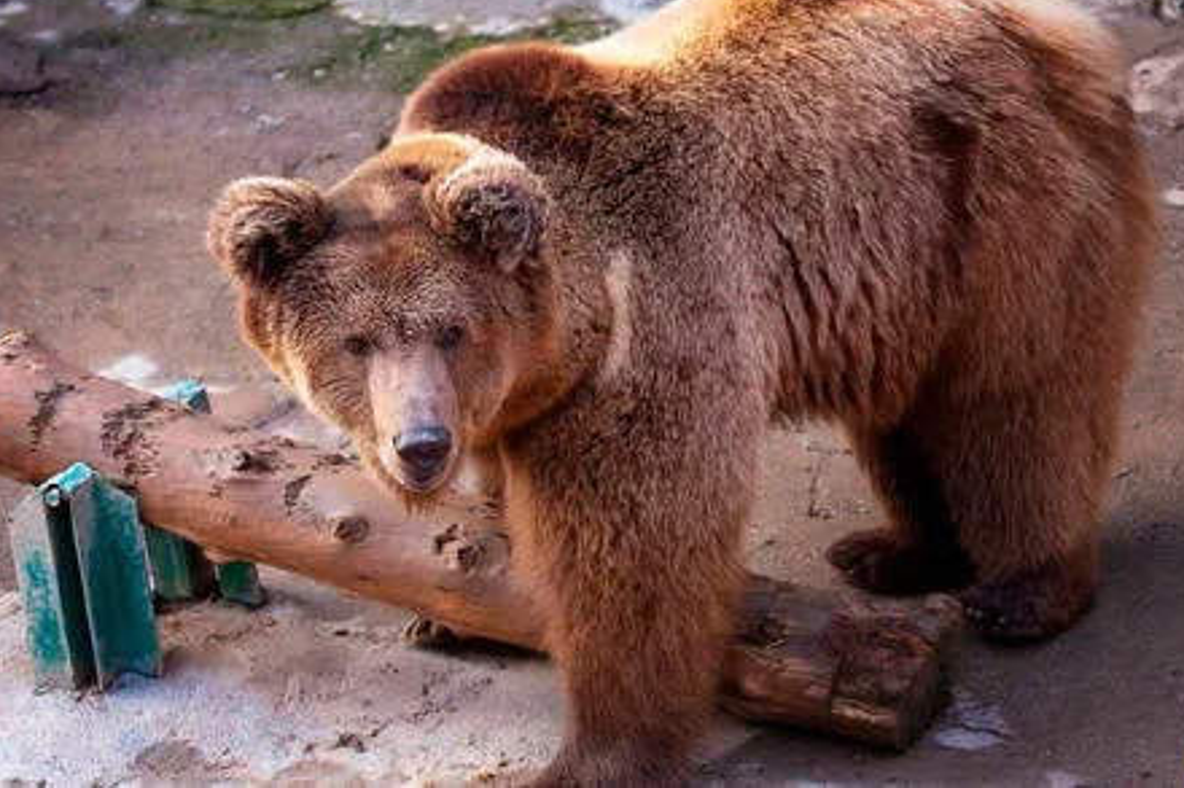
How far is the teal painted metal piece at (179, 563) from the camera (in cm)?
539.5
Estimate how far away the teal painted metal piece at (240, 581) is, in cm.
541.8
